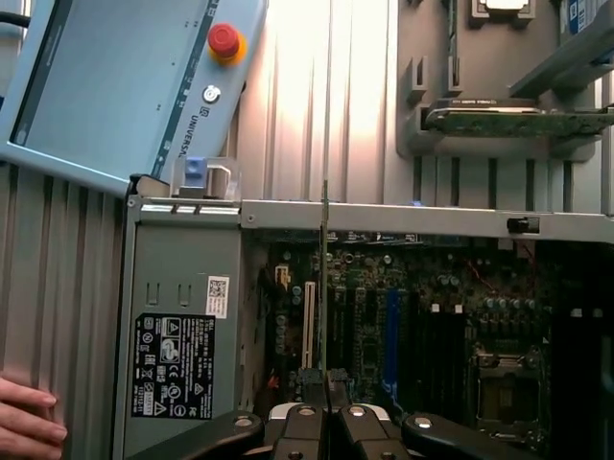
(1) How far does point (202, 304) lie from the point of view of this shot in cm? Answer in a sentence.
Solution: It's 23.3 centimetres away.
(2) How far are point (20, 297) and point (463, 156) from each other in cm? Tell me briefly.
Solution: 50.0 centimetres
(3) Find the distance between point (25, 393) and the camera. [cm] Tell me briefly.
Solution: About 38.9 centimetres from the camera.
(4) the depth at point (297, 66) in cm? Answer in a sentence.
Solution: It's 40.7 centimetres away.
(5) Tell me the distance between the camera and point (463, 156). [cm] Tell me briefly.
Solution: Roughly 39.9 centimetres from the viewpoint.
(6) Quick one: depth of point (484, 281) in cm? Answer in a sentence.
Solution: It's 37.2 centimetres away.
